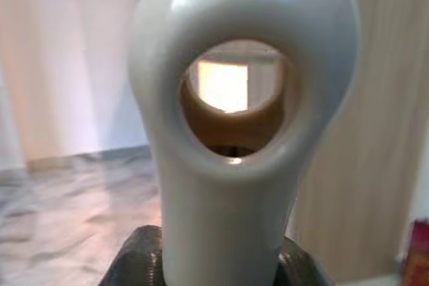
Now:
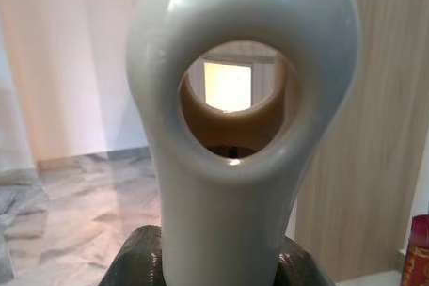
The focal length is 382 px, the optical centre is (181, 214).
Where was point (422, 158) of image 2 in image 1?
[421, 162]
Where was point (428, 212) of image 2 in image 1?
[426, 216]
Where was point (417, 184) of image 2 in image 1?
[415, 188]
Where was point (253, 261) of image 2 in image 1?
on the gripper
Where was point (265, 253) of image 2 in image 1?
on the gripper
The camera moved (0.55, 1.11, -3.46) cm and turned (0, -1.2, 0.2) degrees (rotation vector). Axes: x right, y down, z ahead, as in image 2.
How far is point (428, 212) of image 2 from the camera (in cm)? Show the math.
In image 1: (426, 216)
Lens distortion: small
Corrected for the turn = (426, 216) rotated by (0, 1.2, -0.2) degrees = (437, 215)
Parallax in x = 437 − 428 = 9 px, too small to triangulate
Estimated depth ≈ 119.5 cm
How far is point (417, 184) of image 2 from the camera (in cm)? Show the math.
In image 1: (415, 188)
Lens distortion: small
Corrected for the turn = (415, 188) rotated by (0, 1.2, -0.2) degrees = (426, 187)
Parallax in x = 426 − 417 = 9 px, too small to triangulate
Estimated depth ≈ 122.1 cm
